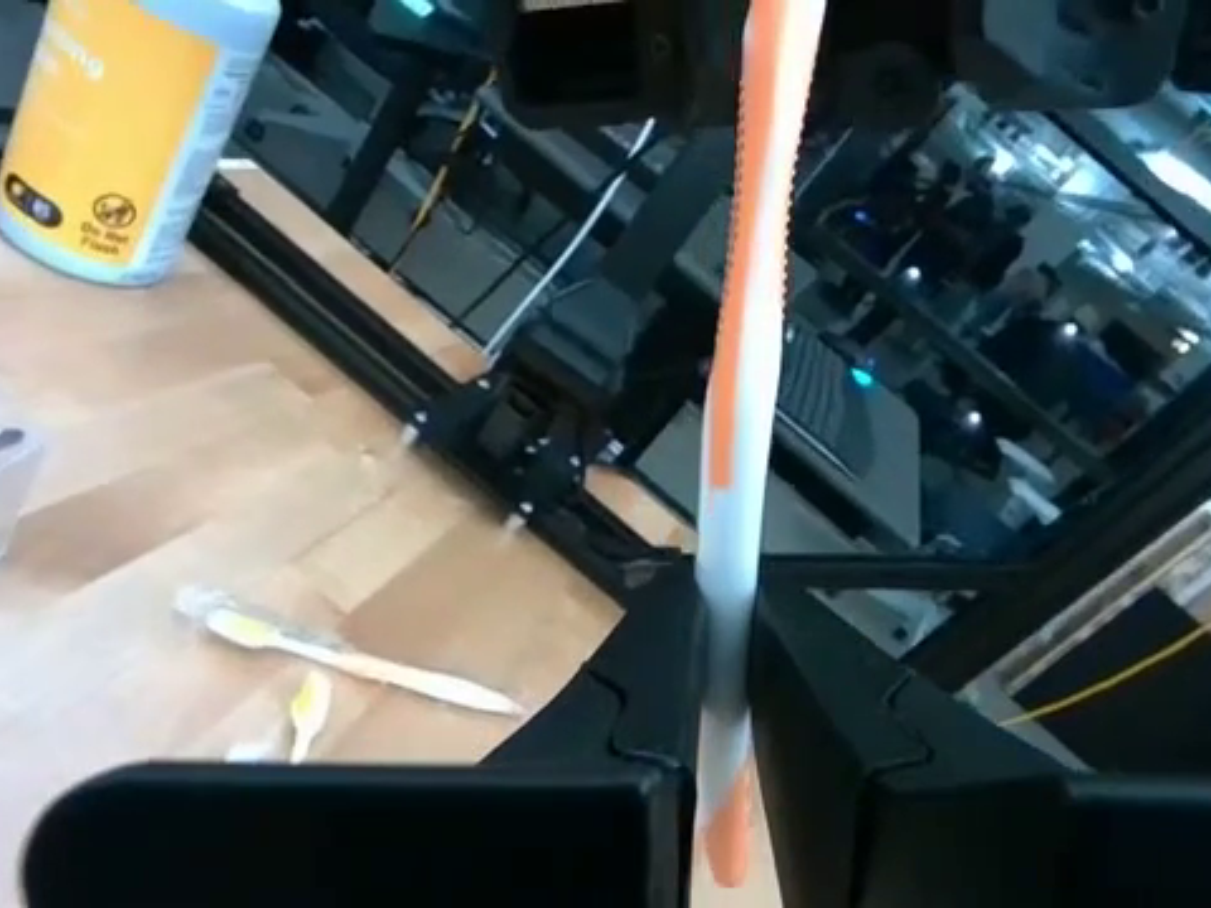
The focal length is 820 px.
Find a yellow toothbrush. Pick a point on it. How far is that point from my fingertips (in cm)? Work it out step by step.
Where the fingertips would meet: at (716, 605), depth ≈ 11.0 cm
Yellow toothbrush: at (311, 704), depth ≈ 42.3 cm
Forward = object depth - fingertip depth = 42.3 - 11.0 = 31.3 cm
Right of the fingertips ≈ -18.1 cm
Down from the fingertips ≈ 10.7 cm
Total distance = √(forward² + right² + down²) = √(31.3² + (-18.1)² + 10.7²) = 37.7 cm
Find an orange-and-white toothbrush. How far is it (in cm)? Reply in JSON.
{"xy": [753, 316], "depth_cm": 9.2}
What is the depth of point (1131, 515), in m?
0.513
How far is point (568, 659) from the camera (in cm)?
57.5
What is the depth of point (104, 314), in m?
0.538
